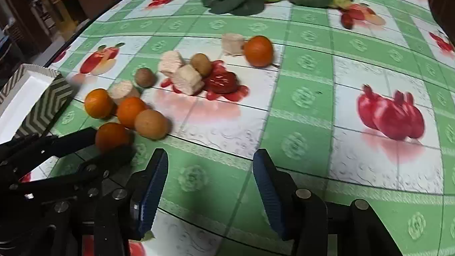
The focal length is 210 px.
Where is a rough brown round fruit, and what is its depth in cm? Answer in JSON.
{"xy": [145, 78], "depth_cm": 21.4}
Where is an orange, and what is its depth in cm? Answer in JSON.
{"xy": [130, 106], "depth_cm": 18.0}
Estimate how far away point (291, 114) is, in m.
0.166
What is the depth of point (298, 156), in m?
0.142
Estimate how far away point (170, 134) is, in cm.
18.1
